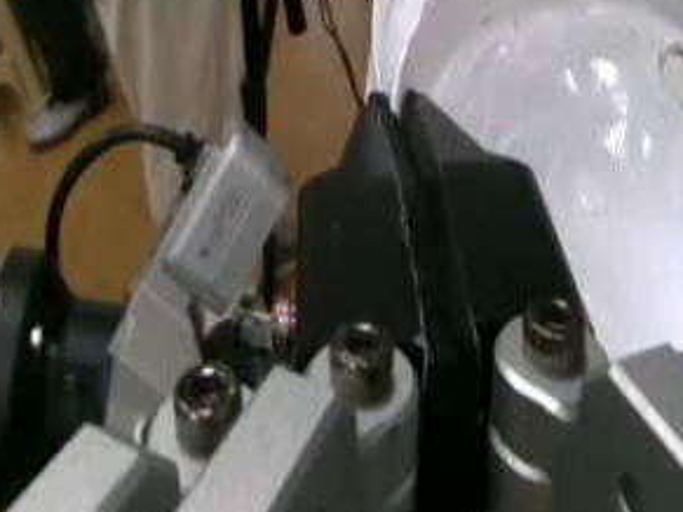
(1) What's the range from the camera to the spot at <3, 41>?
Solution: About 209.8 centimetres.
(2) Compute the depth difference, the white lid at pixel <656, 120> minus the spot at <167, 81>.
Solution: About -90.1 centimetres.
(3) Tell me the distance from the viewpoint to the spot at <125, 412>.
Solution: About 26.7 centimetres.
